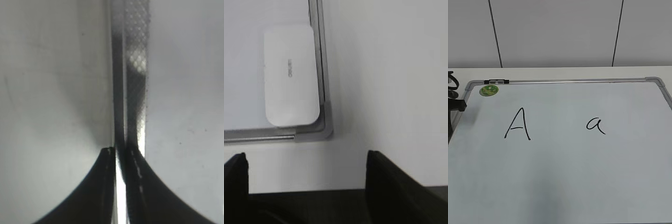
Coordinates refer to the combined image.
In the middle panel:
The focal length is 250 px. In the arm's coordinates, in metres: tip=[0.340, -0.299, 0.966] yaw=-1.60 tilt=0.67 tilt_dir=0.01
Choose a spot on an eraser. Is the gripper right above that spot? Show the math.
Eraser: pixel (291, 82)
Spot straight below the gripper: (308, 174)
Error right in the picture: about -0.019 m
Error up in the picture: about 0.111 m
Picture right, in the arm's axes = (cos(yaw), sin(yaw)) = (cos(-1.60), sin(-1.60)) = (-0.029, -1.000)
Picture up, in the arm's axes = (-sin(yaw), cos(yaw)) = (1.000, -0.029)
Move = error right * picture right + error up * picture up = -0.019 * (-0.029, -1.000) + 0.111 * (1.000, -0.029) = (0.112, 0.016) m
Goal = tip + move = (0.340, -0.299) + (0.112, 0.016) = (0.452, -0.283) m
Length of the move = sqrt(0.112^2 + 0.016^2) = 0.113 m
Lined up (within 0.02 m)? 0.113 >= 0.02, so no
